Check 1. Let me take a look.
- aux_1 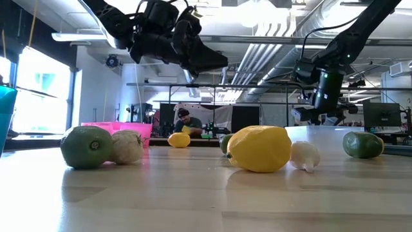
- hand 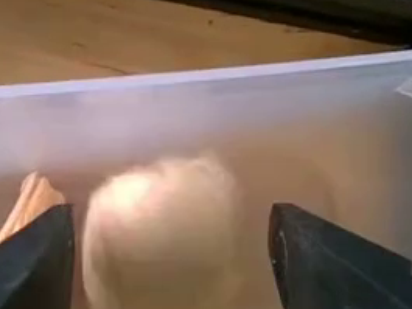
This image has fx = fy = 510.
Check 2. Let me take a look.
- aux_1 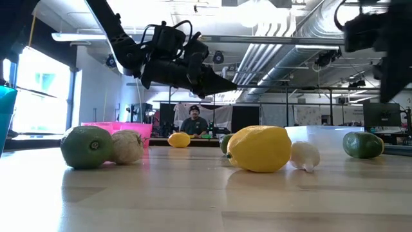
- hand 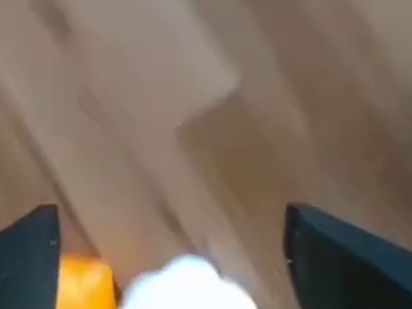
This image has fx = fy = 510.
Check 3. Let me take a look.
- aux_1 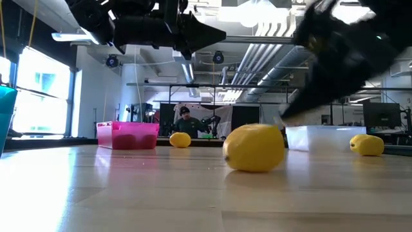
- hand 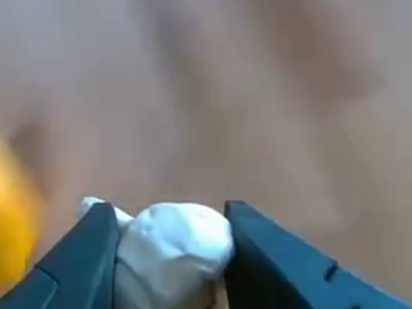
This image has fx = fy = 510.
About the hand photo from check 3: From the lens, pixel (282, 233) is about 9.2cm away.
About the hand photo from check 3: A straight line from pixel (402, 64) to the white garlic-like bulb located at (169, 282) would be 18.7cm long.
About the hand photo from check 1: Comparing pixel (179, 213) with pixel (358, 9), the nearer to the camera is pixel (179, 213).
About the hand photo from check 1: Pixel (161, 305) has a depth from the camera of 14.2cm.
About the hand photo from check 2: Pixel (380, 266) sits 8.0cm from the camera.
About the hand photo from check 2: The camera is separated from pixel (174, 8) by 20.4cm.
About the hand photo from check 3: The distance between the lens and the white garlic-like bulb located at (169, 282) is 8.9cm.
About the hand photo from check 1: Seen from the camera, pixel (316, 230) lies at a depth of 9.4cm.
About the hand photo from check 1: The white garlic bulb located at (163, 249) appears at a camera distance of 14.3cm.
